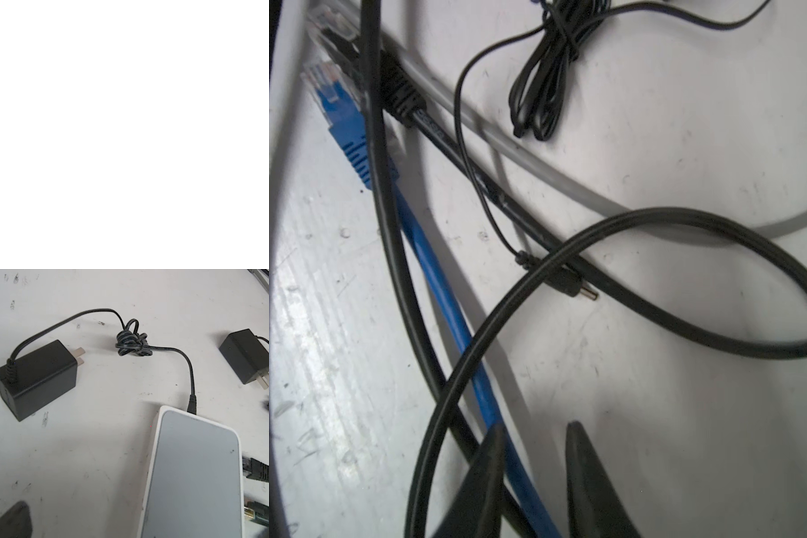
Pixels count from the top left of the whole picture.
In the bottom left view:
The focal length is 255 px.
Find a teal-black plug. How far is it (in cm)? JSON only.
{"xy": [261, 513], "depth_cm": 18.6}
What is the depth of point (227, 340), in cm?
27.4
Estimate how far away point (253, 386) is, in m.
0.28
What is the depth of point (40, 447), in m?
0.18
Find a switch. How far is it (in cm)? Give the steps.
Position in the image: (197, 498)
Endpoints: (140, 490), (244, 510)
Apparent size = √((244 − 140)² + (510 − 490)²) = 106 px
Real size ≈ 7.3 cm
Distance from the camera = focal length × real size / apparent size = 255 × 7.3 / 106 = 17.6 cm
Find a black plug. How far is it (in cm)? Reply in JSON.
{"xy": [259, 470], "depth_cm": 20.4}
